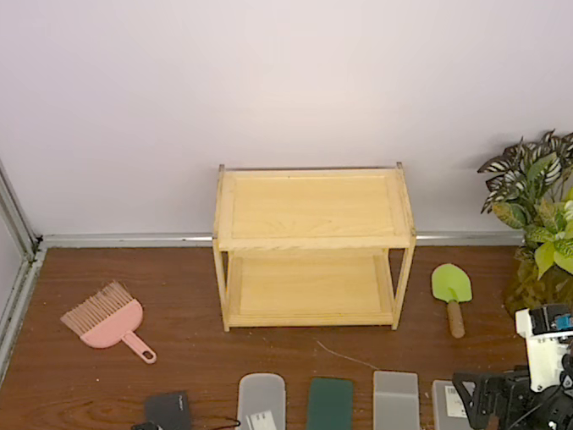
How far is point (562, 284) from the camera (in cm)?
106.9
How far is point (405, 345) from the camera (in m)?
1.075
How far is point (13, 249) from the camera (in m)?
1.245
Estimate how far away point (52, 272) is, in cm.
120.3
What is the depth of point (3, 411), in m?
1.008
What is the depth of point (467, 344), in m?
1.069
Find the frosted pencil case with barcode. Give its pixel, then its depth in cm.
(396, 394), 98.8 cm
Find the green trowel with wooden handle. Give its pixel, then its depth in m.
(451, 284), 1.157 m
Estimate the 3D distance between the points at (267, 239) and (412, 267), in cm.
23.5
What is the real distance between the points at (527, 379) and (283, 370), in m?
0.465
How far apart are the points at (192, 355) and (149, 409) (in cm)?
12.8
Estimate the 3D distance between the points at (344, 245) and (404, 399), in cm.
26.7
